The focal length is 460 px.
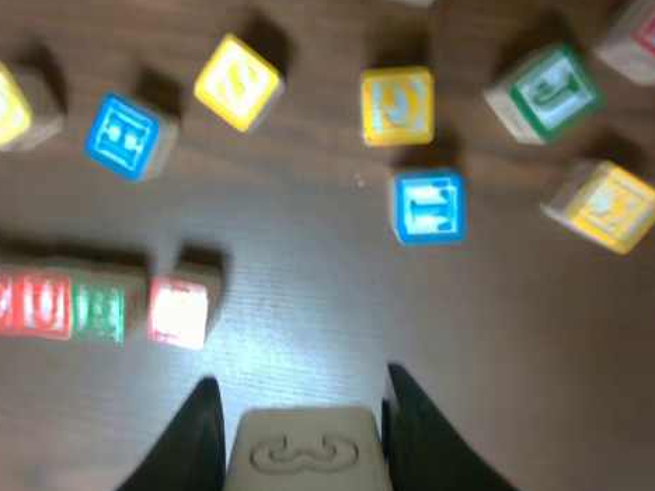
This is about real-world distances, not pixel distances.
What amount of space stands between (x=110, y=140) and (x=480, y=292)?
8.20 inches

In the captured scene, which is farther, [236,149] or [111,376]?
[111,376]

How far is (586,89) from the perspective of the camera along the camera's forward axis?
20.3 cm

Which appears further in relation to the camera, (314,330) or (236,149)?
(314,330)

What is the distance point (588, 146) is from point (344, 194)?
12.4 centimetres

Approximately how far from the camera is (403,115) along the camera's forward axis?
20.6 centimetres

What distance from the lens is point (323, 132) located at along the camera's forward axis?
0.779 feet

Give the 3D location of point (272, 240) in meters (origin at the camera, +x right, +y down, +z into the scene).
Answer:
(-0.031, -0.003, 0.252)

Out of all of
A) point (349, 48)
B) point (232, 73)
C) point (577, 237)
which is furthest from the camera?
point (577, 237)

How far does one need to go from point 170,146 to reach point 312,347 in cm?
13.8

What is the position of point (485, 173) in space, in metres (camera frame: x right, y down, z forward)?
(0.081, -0.037, 0.242)

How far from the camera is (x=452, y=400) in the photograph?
274 millimetres

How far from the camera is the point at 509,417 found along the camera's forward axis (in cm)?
27.7

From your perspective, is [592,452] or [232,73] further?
[592,452]

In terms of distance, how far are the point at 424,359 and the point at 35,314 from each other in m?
0.218

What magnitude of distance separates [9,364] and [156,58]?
0.702 ft

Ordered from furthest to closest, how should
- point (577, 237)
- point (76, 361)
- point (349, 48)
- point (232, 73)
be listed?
point (76, 361) > point (577, 237) > point (349, 48) > point (232, 73)

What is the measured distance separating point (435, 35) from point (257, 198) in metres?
0.121

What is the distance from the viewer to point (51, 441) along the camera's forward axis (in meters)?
0.288

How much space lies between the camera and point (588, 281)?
25.5cm

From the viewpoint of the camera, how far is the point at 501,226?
0.249m

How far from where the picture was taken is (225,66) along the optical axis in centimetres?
20.1

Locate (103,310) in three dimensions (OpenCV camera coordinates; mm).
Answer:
(-119, 35, 232)
